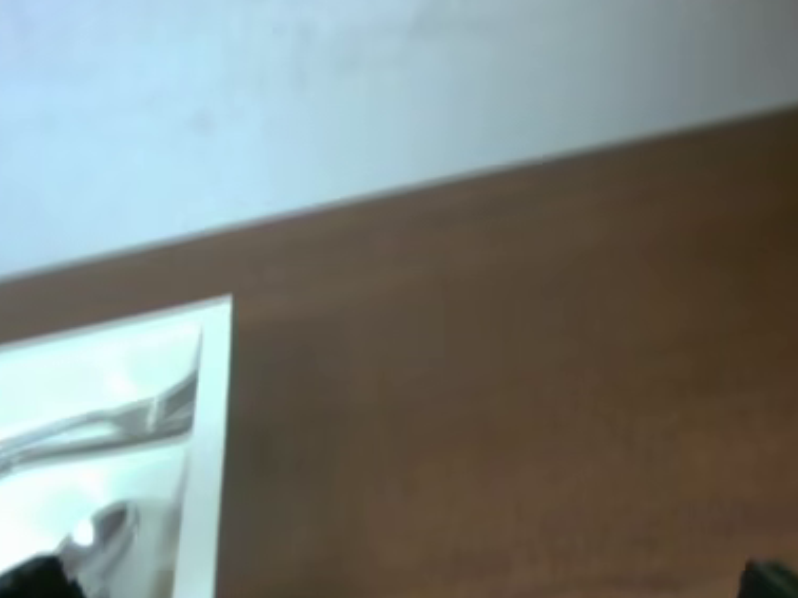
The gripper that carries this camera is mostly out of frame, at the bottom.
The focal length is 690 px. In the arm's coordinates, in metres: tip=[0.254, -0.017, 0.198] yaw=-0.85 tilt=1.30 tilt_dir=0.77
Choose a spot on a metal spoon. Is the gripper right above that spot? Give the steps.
Metal spoon: at (91, 552)
Where the gripper would land: below the picture
Gap right in the picture ≈ -0.187 m
Gap up in the picture ≈ 0.139 m
Picture right, in the arm's axes = (cos(yaw), sin(yaw)) = (cos(-0.85), sin(-0.85)) = (0.660, -0.751)
Picture up, in the arm's axes = (-sin(yaw), cos(yaw)) = (0.751, 0.660)
Move = gap right × picture right + gap up × picture up = -0.187 × (0.660, -0.751) + 0.139 × (0.751, 0.660) = (-0.019, 0.232) m
Target = tip + move = (0.254, -0.017) + (-0.019, 0.232) = (0.235, 0.215) m
Distance to move = √((-0.019)² + 0.232²) = 0.233 m
Lined up (within 0.02 m)? 0.233 ≥ 0.02, so no
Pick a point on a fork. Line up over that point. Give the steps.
Fork: at (150, 419)
Where the gripper would land: below the picture
Gap right in the picture ≈ -0.194 m
Gap up in the picture ≈ 0.245 m
Picture right, in the arm's axes = (cos(yaw), sin(yaw)) = (cos(-0.85), sin(-0.85)) = (0.660, -0.751)
Picture up, in the arm's axes = (-sin(yaw), cos(yaw)) = (0.751, 0.660)
Move = gap right × picture right + gap up × picture up = -0.194 × (0.660, -0.751) + 0.245 × (0.751, 0.660) = (0.056, 0.307) m
Target = tip + move = (0.254, -0.017) + (0.056, 0.307) = (0.310, 0.290) m
Distance to move = √(0.056² + 0.307²) = 0.312 m
Lined up before the move (within 0.02 m)? 0.312 ≥ 0.02, so no
